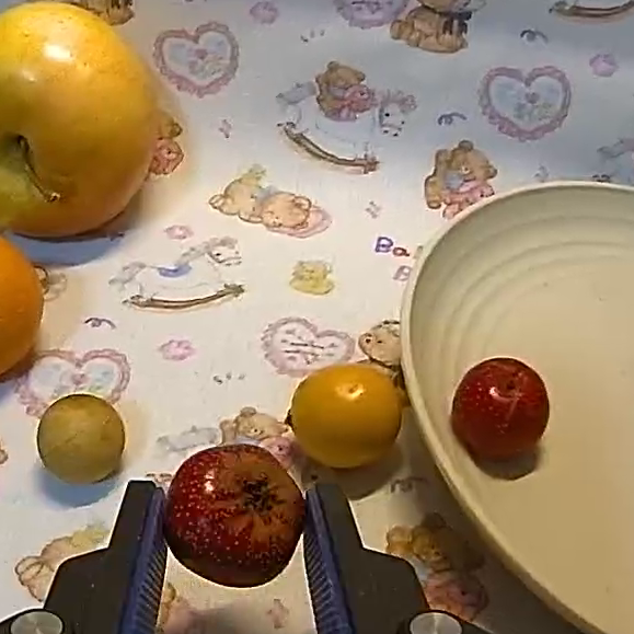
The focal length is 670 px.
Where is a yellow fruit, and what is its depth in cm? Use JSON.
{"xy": [346, 411], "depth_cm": 16.4}
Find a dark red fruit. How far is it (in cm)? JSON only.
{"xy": [237, 509], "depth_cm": 11.2}
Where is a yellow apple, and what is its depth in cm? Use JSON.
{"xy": [43, 119], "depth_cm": 21.2}
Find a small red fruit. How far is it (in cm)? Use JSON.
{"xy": [498, 401], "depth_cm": 16.2}
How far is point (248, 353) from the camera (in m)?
0.21
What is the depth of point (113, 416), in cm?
17.2
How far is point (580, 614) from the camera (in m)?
0.11
